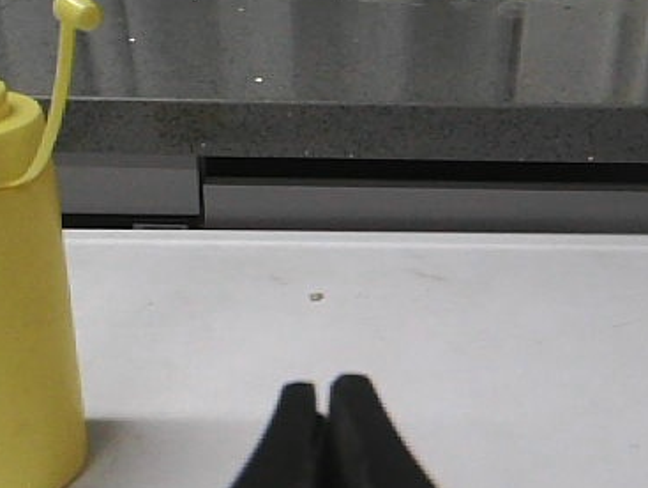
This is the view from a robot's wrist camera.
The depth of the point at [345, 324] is 50.4 centimetres.
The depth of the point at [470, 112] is 56.9 centimetres.
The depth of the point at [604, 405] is 43.9 centimetres.
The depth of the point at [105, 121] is 57.8 centimetres.
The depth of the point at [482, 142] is 57.9 centimetres.
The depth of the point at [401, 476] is 8.8 centimetres.
